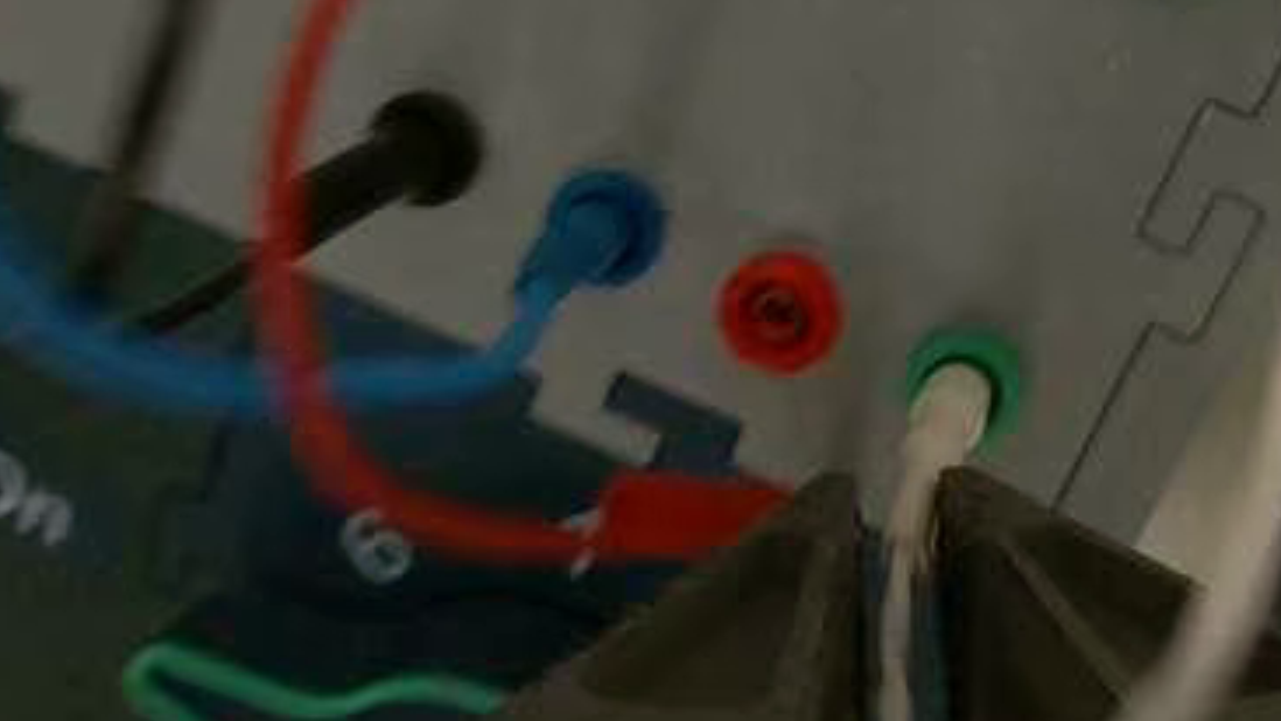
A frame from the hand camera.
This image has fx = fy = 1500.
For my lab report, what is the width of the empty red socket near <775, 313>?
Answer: I'd estimate 1.4 cm.
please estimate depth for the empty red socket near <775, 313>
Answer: Roughly 16.3 cm from the viewpoint.
